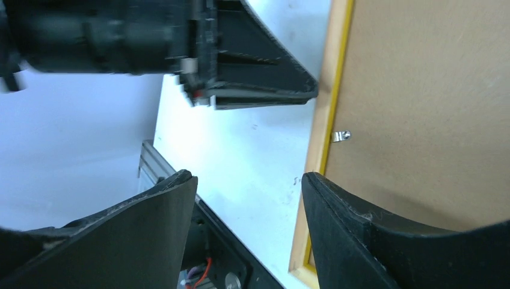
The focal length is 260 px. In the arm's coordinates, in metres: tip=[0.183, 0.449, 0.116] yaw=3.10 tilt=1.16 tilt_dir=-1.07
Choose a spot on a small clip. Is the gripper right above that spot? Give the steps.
Small clip: at (341, 136)
Where the gripper would land: (345, 169)
Gap right in the picture: about -0.004 m
Gap up in the picture: about 0.027 m
Picture right, in the arm's axes = (cos(yaw), sin(yaw)) = (cos(3.10), sin(3.10)) = (-0.999, 0.042)
Picture up, in the arm's axes = (-sin(yaw), cos(yaw)) = (-0.042, -0.999)
Move = gap right * picture right + gap up * picture up = -0.004 * (-0.999, 0.042) + 0.027 * (-0.042, -0.999) = (0.003, -0.027) m
Goal = tip + move = (0.183, 0.449) + (0.003, -0.027) = (0.186, 0.422) m
Length of the move = sqrt(0.003^2 + (-0.027)^2) = 0.027 m
Lined up (within 0.02 m)? 0.027 >= 0.02, so no
